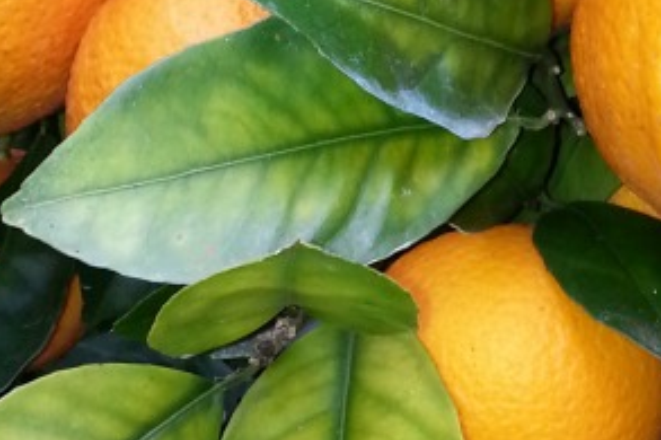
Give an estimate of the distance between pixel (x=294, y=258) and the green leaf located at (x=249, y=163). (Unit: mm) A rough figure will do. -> It's about 20 millimetres.
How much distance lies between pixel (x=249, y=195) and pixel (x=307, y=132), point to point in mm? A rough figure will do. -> I'd say 17 millimetres.
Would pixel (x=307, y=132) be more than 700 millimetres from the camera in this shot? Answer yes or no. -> no
